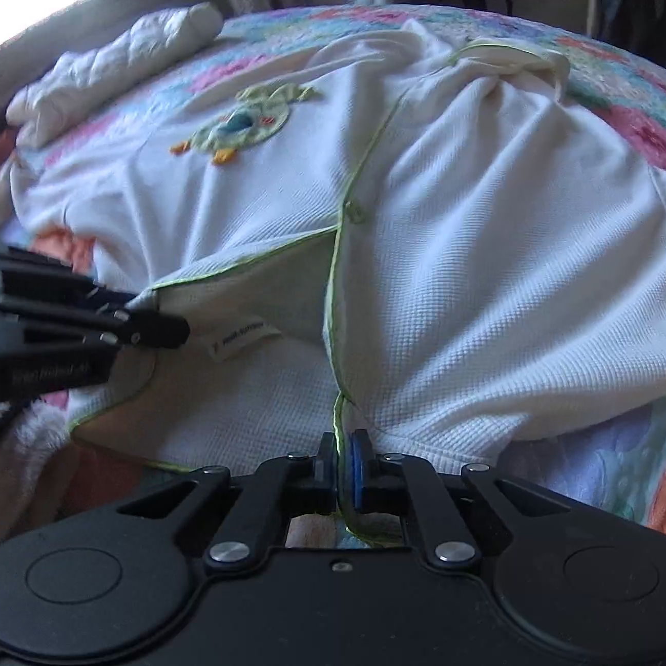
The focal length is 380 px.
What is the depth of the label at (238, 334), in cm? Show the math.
True size: about 3.5 cm
Endpoints: (208, 349), (266, 322)
Apparent size = sqrt((266 - 208)^2 + (349 - 322)^2) = 64 px
Depth = focal length * true size / apparent size = 380 * 3.5 / 64 = 20.8 cm
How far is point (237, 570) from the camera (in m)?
0.053
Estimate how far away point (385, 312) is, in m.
0.196
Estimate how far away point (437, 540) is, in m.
0.060
